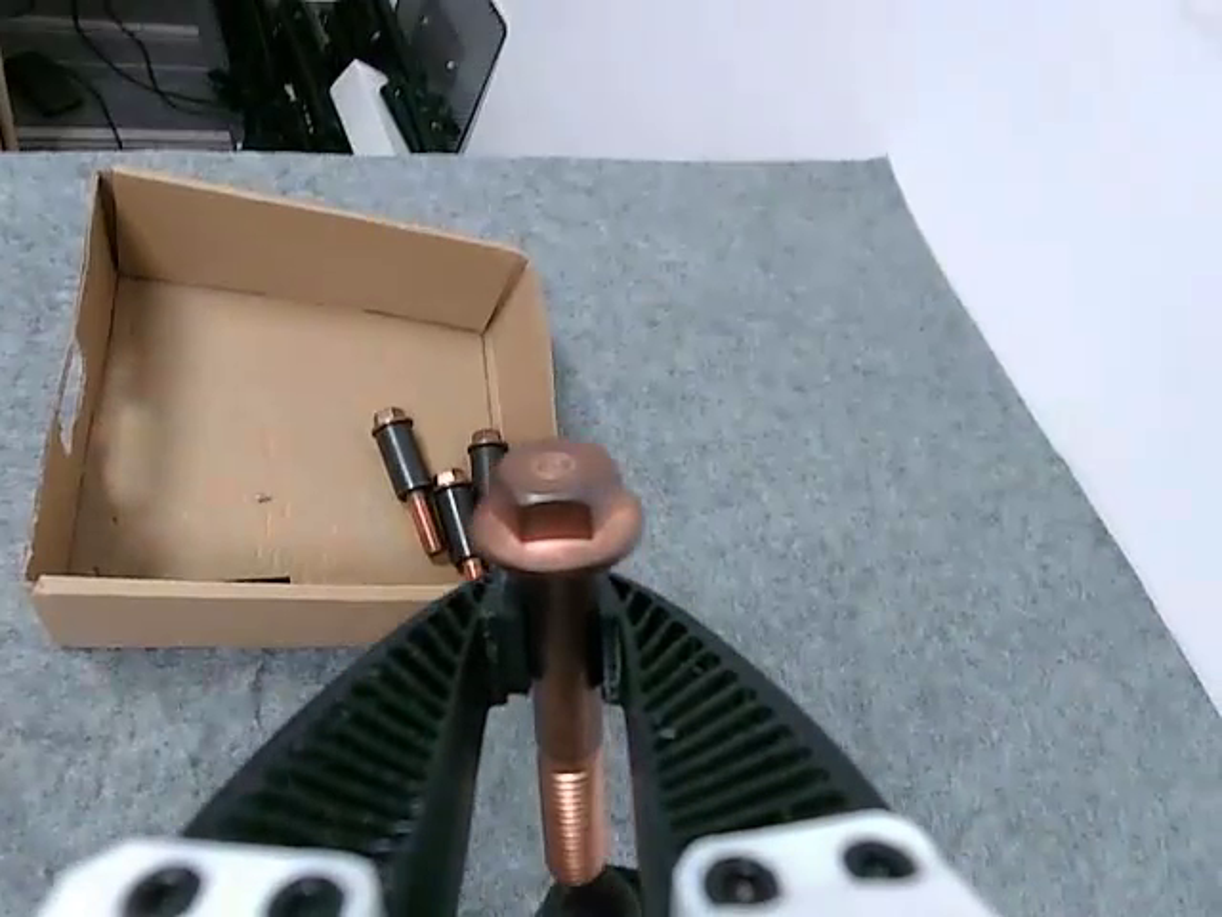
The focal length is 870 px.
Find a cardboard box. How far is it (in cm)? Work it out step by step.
Location: (249, 323)
Edges: (261, 645), (343, 215)
Size in pixels = sqrt((343 - 261)**2 + (645 - 215)**2) = 438 px
Physical size ~ 21.2 cm
Distance from the camera = focal length * physical size / size in pixels = 870 * 21.2 / 438 = 42.1 cm
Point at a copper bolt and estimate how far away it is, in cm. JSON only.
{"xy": [558, 516], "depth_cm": 11.6}
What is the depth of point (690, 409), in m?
0.544
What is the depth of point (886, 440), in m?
0.584
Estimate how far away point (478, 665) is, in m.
0.115
